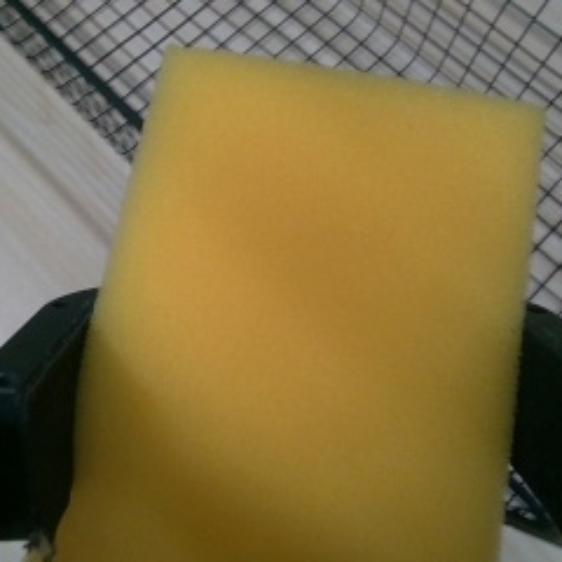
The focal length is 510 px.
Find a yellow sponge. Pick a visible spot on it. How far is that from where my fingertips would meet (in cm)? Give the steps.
Where the fingertips would meet: pixel (277, 319), depth ≈ 11.2 cm
Yellow sponge: pixel (291, 432), depth ≈ 7.6 cm
Forward = object depth - fingertip depth = 7.6 - 11.2 = -3.6 cm
Right of the fingertips ≈ -0.1 cm
Down from the fingertips ≈ 1.4 cm
Total distance = sqrt(forward^2 + right^2 + down^2) = sqrt((-3.6)^2 + (-0.1)^2 + 1.4^2) = 3.9 cm
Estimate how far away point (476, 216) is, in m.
0.079
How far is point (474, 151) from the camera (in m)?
0.080
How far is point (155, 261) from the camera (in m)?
0.080
